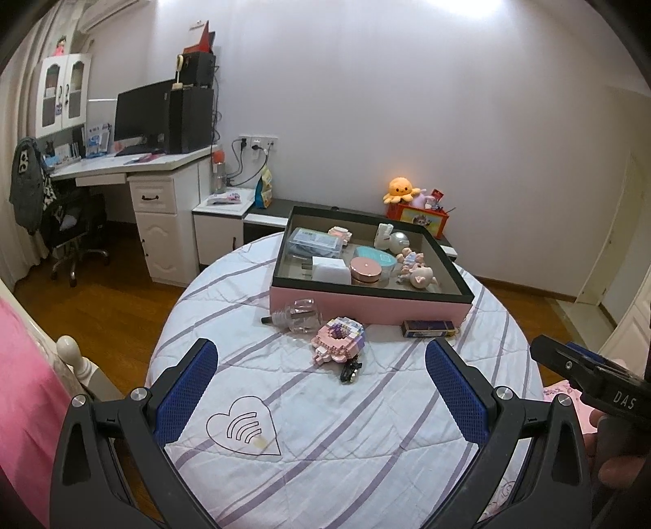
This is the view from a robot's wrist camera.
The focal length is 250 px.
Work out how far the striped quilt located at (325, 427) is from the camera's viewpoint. 19.5 cm from the camera.
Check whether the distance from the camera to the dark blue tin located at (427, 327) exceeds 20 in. No
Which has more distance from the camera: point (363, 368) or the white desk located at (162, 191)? The white desk located at (162, 191) is more distant.
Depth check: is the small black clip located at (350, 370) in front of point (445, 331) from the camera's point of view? Yes
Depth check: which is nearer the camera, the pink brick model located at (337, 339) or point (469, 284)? Looks like the pink brick model located at (337, 339).
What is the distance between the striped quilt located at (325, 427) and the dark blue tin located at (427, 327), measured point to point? It comes to 19.0 cm.
